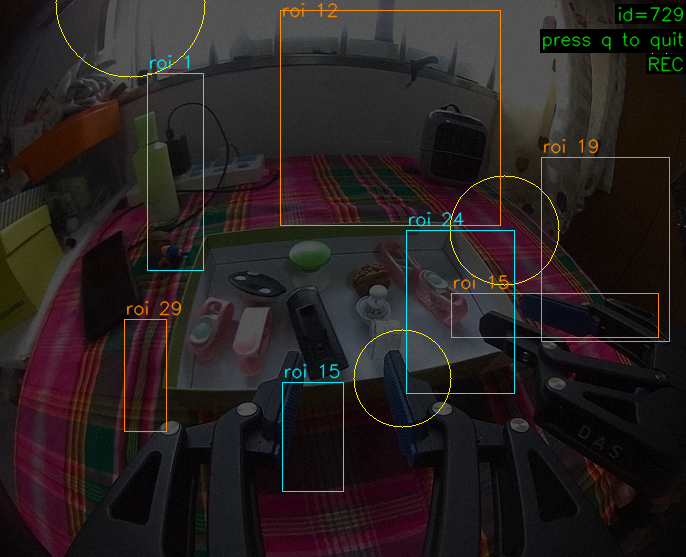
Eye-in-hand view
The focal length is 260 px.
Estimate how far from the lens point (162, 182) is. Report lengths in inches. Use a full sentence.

Point (162, 182) sits 10.0 inches from the camera.

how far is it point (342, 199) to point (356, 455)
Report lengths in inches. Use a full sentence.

distance from point (342, 199) to point (356, 455) is roughly 11.6 inches

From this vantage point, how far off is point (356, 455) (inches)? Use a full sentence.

The camera is separated from point (356, 455) by 5.3 inches.

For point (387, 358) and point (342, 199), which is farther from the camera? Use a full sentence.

Looking at point (387, 358) and point (342, 199), the one further back is point (342, 199).

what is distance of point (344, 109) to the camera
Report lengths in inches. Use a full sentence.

In this image, the depth of point (344, 109) is roughly 19.0 inches.

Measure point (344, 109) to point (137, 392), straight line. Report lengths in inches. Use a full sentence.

Measured in 3D, the distance from point (344, 109) to point (137, 392) is 23.9 inches.

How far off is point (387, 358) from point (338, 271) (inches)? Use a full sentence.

From point (338, 271) to point (387, 358) it is 5.3 inches.

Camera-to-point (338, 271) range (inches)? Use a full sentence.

Along the camera's viewing axis, point (338, 271) is 9.3 inches out.

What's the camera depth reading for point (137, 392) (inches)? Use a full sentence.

The image puts point (137, 392) at a depth of 5.6 inches.

